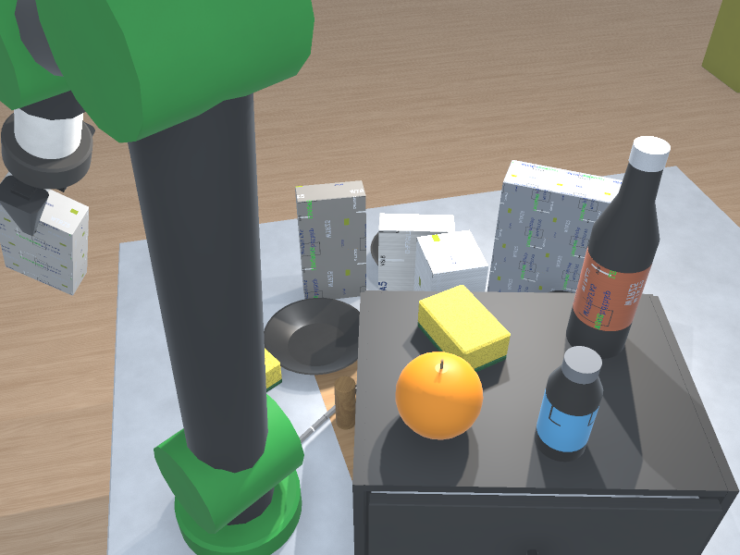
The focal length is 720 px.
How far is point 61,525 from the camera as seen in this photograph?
1579 mm

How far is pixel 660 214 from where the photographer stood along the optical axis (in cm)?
121.5

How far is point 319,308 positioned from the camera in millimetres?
1018

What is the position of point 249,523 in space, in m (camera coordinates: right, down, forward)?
(-0.125, 0.255, 0.747)

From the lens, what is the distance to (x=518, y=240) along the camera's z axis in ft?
3.060

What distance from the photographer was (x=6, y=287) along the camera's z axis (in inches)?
85.41

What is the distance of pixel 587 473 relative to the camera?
630 millimetres

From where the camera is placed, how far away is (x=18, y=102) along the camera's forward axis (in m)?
0.555

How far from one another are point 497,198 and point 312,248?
1.350 feet

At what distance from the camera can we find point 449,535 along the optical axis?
65.0 cm

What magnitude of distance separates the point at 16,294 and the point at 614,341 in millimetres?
1931

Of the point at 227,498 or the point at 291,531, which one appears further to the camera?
the point at 291,531

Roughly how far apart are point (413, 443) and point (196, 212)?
31.7cm

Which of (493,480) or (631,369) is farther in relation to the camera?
(631,369)

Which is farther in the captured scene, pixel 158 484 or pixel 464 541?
pixel 158 484

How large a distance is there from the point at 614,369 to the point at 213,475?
0.405 meters

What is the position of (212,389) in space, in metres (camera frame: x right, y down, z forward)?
(-0.128, 0.091, 0.584)
